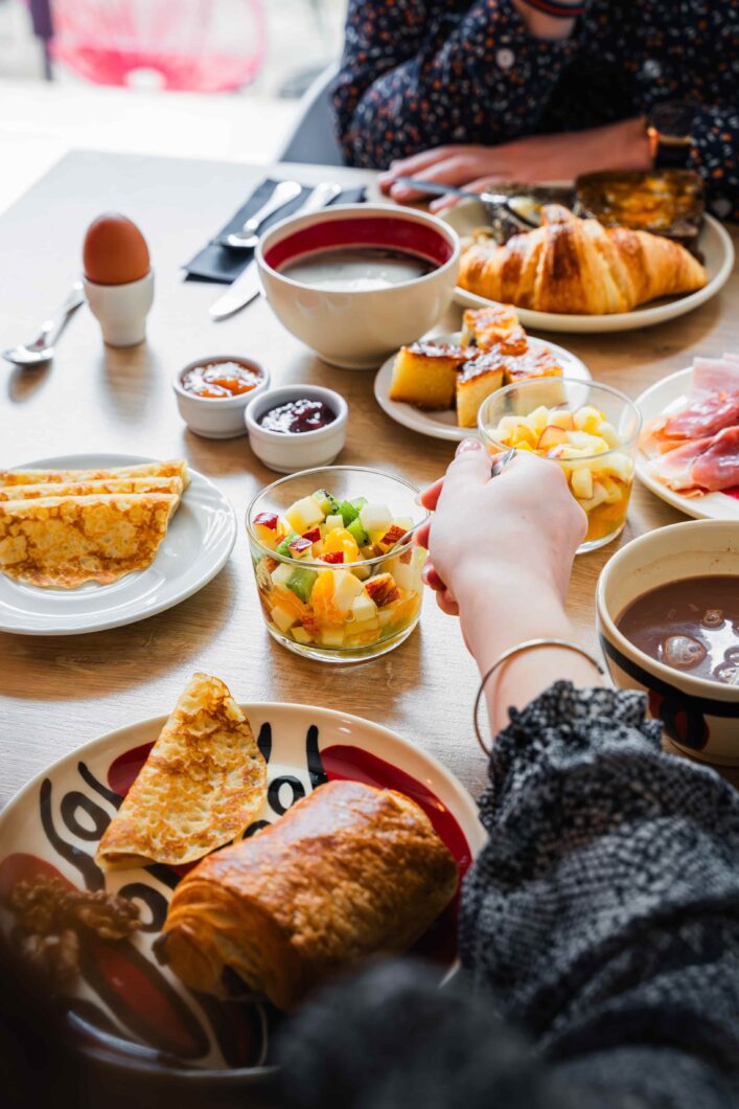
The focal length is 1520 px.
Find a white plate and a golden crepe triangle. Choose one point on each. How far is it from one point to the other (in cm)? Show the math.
White plate: pixel (447, 416), depth ≈ 97.5 cm
Golden crepe triangle: pixel (190, 784), depth ≈ 70.5 cm
Gap across the image ≈ 23.6 cm
Depth gap = 97.5 - 70.5 = 27.0 cm
Straight-line distance = sqrt(gap across the image^2 + depth gap^2) = sqrt(23.6^2 + 27.0^2) = 35.9 cm
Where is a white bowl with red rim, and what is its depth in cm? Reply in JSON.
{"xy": [361, 309], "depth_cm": 98.7}
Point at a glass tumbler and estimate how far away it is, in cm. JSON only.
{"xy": [337, 588], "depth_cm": 76.7}
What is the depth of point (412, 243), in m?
1.061
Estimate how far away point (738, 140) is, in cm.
122.3
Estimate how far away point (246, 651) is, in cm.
81.0
